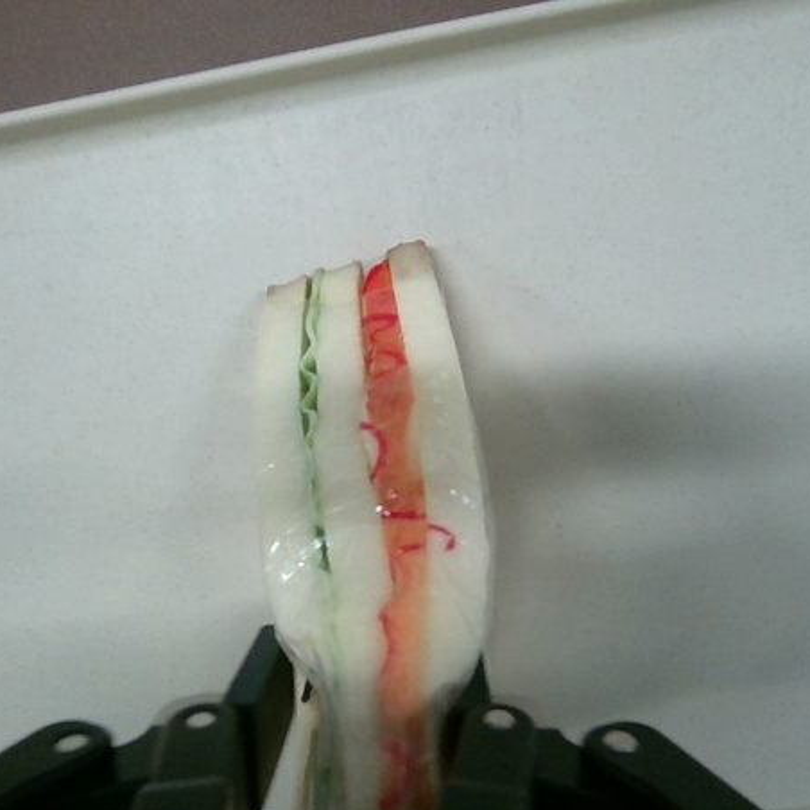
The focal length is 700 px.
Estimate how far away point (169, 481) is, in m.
0.211
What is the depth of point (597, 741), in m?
0.109
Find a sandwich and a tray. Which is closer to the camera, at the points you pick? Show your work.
Sandwich: pixel (370, 540), depth: about 13.5 cm
Tray: pixel (742, 323), depth: about 19.5 cm
Comparison: 13.5 < 19.5
Closer to the camera: sandwich
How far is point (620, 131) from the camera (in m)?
0.185
